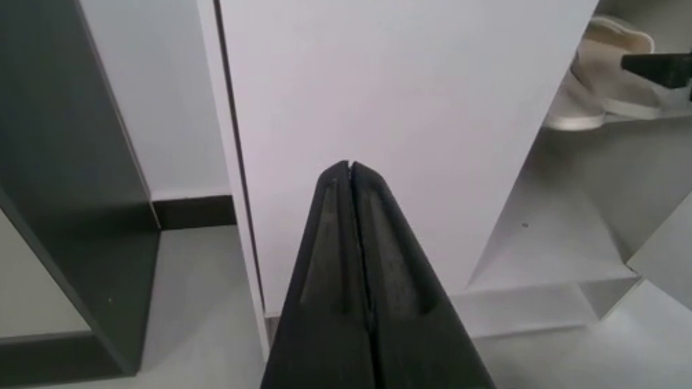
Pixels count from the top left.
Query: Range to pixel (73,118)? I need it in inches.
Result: 18.8 in
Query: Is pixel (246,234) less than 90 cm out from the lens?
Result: yes
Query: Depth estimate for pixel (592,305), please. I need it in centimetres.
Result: 71.0 cm
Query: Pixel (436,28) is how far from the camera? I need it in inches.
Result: 12.1 in
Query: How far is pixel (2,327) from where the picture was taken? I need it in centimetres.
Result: 47.9 cm
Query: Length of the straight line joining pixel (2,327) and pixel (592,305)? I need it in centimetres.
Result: 80.1 cm
